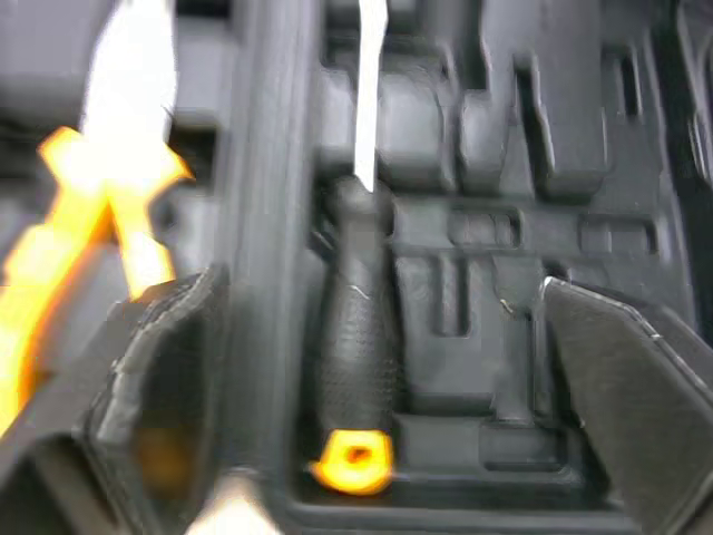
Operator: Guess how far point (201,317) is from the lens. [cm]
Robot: 7.5 cm
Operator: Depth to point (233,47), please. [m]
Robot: 0.130 m
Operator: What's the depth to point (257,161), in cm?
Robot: 11.8 cm
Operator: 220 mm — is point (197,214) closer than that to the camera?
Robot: yes
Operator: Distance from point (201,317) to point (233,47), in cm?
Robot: 9.3 cm
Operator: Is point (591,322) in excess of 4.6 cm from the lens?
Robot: yes
